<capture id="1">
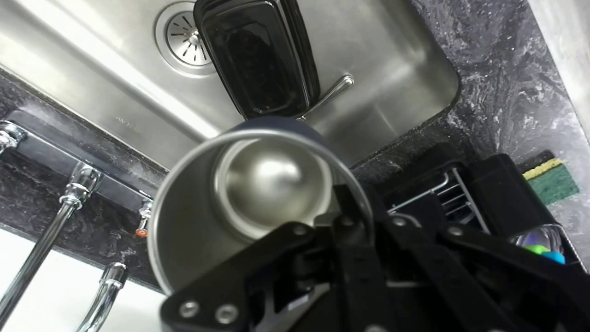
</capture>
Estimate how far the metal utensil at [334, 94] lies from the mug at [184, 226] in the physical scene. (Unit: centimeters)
approximately 43.2 centimetres
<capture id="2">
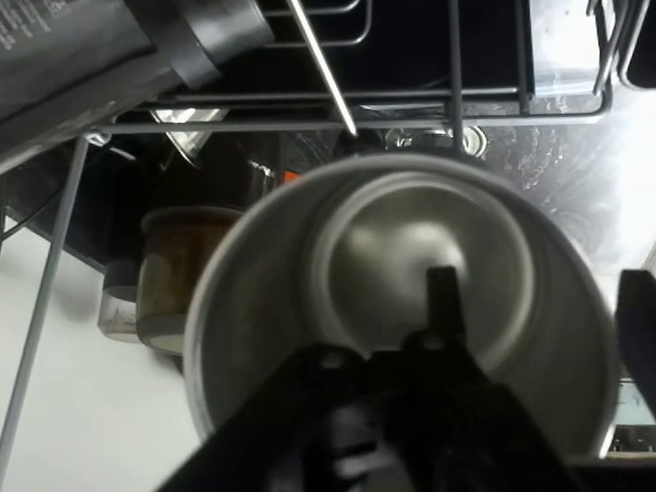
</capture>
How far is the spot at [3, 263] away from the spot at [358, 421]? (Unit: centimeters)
approximately 55.2 centimetres
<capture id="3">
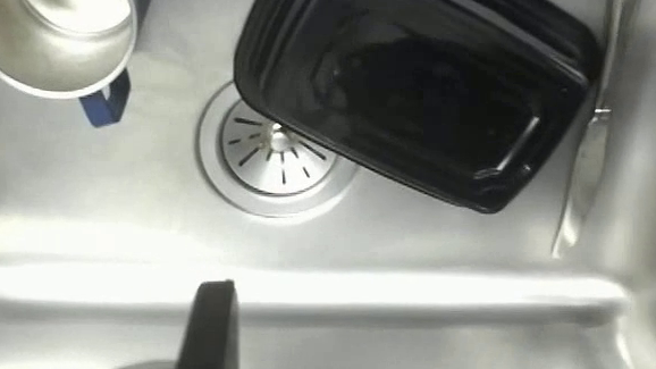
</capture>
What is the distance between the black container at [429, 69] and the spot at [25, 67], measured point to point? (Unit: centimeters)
approximately 23.6 centimetres
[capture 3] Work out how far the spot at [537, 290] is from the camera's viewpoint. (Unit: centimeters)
approximately 63.3 centimetres
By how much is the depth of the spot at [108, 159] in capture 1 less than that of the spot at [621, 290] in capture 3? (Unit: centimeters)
11.8 centimetres
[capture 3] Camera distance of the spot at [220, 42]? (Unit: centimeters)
approximately 53.2 centimetres
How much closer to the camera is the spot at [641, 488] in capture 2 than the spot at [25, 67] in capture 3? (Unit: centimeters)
40.1 centimetres
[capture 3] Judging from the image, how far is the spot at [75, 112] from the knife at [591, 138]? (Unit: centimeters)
approximately 34.8 centimetres
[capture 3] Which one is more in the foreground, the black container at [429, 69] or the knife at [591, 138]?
the black container
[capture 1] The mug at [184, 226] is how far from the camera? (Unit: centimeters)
approximately 17.6 centimetres
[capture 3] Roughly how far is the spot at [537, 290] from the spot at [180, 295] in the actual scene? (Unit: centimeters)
approximately 27.0 centimetres
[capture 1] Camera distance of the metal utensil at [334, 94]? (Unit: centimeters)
approximately 56.1 centimetres
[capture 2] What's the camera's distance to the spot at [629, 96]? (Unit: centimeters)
approximately 53.1 centimetres
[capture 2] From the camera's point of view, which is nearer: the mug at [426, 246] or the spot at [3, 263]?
the mug at [426, 246]
